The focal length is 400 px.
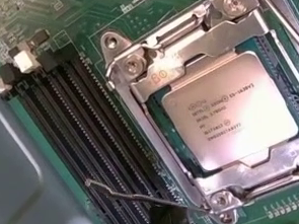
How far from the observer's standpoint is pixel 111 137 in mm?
183

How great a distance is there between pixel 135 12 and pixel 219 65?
4.0 cm

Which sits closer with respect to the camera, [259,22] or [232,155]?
[259,22]

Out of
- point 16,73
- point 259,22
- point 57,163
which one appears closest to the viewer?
point 259,22

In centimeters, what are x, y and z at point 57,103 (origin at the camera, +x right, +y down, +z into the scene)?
(-4.2, -0.4, 18.0)

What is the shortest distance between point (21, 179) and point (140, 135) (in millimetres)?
58

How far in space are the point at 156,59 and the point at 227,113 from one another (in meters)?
0.036

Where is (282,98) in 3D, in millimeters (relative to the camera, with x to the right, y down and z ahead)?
(50, -5, 152)

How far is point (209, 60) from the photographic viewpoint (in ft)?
0.502

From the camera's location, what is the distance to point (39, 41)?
17.3 cm

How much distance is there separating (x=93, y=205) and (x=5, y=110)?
63 mm

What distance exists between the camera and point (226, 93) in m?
0.156

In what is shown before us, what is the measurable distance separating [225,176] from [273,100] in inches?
1.52

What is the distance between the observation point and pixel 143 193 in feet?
0.618

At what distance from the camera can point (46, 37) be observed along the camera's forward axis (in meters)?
0.172

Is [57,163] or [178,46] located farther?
[57,163]

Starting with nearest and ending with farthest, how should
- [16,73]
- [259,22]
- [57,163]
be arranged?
[259,22]
[16,73]
[57,163]

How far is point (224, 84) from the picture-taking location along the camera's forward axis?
15.5 centimetres

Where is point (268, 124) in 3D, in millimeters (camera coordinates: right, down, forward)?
(46, 5, 157)

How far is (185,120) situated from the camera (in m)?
0.164

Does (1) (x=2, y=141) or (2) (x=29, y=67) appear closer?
(2) (x=29, y=67)

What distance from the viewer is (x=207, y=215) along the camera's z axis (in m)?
0.188

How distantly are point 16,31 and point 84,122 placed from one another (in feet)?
0.166
